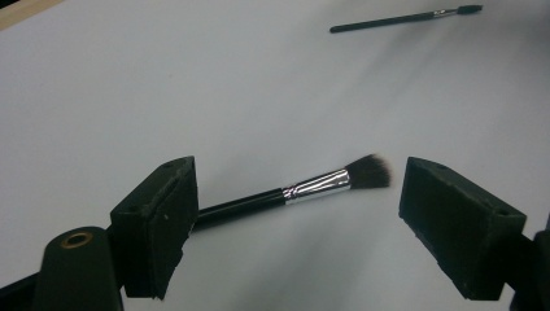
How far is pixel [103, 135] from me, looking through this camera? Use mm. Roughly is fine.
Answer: 224 mm
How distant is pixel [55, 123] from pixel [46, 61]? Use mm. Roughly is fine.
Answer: 89 mm
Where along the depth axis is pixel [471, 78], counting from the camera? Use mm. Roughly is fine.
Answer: 250 mm
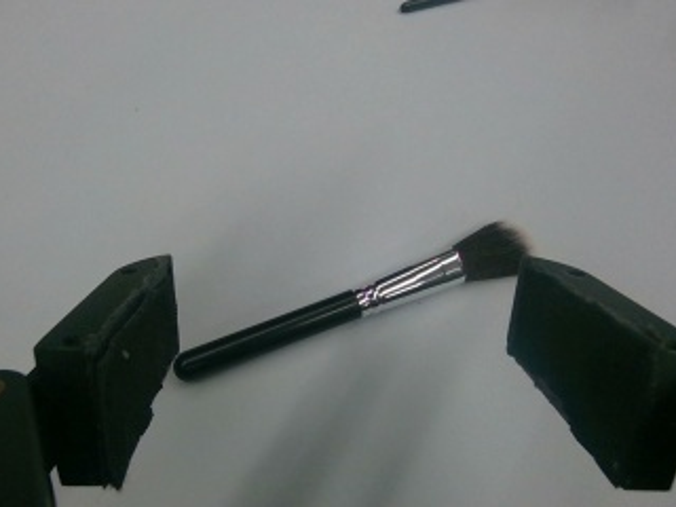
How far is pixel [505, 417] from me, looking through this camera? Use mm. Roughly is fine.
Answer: 171 mm
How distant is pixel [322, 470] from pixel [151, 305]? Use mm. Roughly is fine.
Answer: 109 mm
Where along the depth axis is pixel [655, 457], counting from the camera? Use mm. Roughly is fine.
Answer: 71 mm
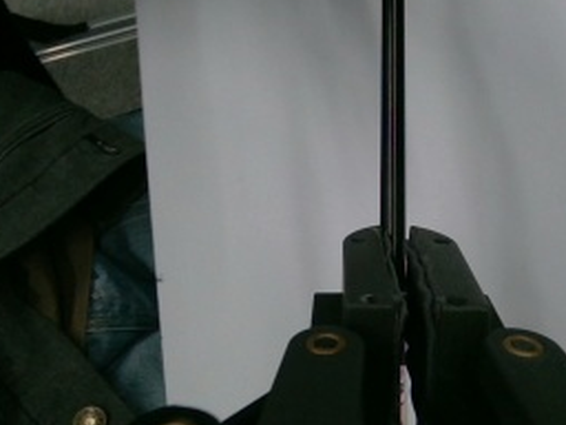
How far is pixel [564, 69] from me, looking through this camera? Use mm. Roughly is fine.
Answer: 210 mm
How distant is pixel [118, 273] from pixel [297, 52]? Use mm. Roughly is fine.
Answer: 187 mm
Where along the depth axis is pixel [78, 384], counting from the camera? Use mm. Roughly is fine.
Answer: 291 mm
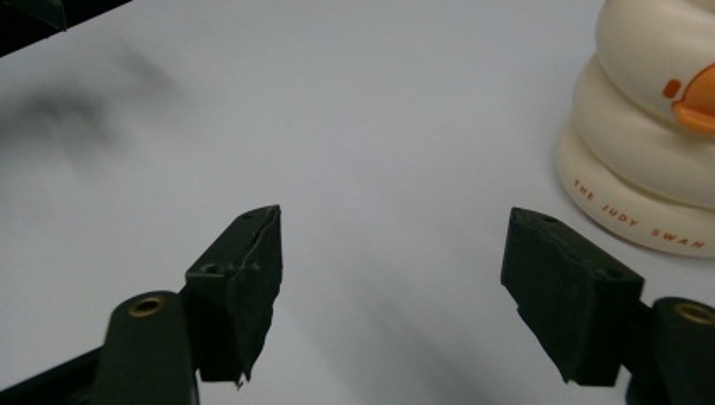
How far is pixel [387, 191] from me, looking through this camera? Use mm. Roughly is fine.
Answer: 212 mm
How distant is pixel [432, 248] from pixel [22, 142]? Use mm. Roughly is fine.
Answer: 367 mm
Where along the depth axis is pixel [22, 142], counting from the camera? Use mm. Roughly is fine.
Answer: 320 mm
